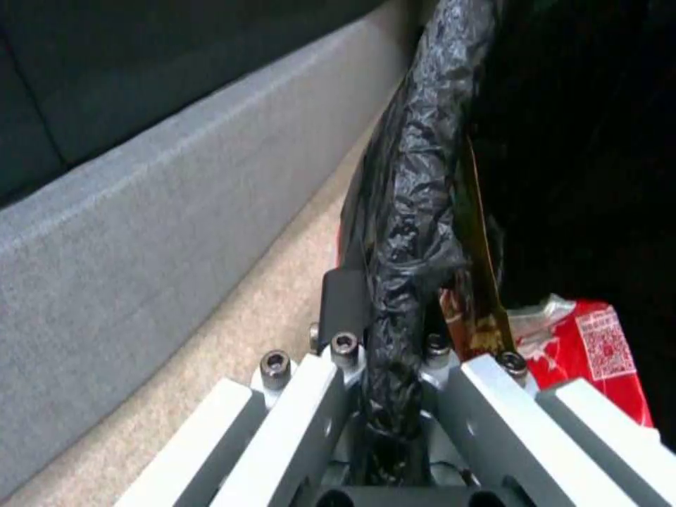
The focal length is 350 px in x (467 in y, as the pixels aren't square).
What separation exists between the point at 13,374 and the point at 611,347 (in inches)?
17.29

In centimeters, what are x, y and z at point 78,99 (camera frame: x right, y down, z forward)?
(-21.4, -9.6, 27.8)

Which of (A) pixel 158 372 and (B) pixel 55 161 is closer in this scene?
(B) pixel 55 161

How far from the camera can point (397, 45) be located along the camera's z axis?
0.759 meters

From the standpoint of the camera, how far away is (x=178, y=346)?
40.2 centimetres

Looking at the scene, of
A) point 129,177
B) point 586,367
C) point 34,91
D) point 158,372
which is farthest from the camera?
point 158,372

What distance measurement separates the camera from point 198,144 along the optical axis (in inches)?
14.12

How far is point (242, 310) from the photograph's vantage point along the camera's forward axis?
43.8cm

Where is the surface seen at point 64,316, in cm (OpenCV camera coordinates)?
(-23.9, 3.9, 29.5)

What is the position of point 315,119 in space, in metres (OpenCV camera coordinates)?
(-0.037, -0.159, 0.531)

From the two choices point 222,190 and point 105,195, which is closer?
point 105,195

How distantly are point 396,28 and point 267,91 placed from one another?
1.395ft

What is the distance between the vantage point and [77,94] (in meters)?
0.277

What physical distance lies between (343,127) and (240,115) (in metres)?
0.257

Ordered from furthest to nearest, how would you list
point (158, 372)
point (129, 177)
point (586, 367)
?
point (158, 372), point (129, 177), point (586, 367)

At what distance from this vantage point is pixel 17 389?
284 mm

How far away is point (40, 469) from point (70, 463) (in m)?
0.023

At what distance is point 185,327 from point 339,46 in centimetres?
38.7

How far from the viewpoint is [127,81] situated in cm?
30.4

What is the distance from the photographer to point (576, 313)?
221 mm

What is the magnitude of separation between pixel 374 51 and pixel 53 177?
1.786ft

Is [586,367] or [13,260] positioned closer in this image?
[586,367]

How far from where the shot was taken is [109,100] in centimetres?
29.7
